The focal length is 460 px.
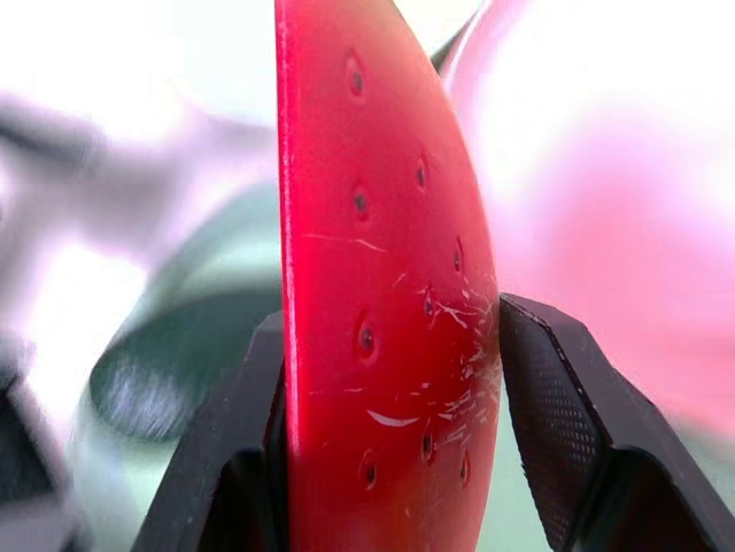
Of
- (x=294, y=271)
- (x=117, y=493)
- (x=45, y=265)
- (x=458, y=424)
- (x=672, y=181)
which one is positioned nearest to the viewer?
(x=294, y=271)

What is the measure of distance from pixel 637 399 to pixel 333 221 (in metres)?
0.05

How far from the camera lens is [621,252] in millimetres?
170

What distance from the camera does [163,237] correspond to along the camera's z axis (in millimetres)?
262

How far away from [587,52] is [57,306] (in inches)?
12.77

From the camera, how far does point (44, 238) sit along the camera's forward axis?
0.30m

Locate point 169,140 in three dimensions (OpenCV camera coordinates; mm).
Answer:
(-116, -82, 273)

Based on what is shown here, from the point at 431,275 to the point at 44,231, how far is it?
31.8 cm

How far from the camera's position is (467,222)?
9.0 centimetres

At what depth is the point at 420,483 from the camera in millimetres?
74

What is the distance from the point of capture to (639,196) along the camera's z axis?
0.17 metres

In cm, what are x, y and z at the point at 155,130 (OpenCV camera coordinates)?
(-12.7, -9.0, 27.8)

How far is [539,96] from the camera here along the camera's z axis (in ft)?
0.61

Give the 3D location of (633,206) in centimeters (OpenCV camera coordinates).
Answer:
(10.4, -2.7, 17.2)

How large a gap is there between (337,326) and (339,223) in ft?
0.05

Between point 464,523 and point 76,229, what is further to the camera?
point 76,229

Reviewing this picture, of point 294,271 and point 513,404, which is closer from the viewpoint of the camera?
point 294,271

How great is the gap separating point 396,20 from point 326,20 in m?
0.03

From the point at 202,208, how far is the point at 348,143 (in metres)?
0.21

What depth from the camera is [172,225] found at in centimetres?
26.1

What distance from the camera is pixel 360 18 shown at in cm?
6.9

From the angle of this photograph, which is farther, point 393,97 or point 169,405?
point 169,405

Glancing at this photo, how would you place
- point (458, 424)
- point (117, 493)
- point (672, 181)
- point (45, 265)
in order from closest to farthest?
point (458, 424), point (672, 181), point (117, 493), point (45, 265)
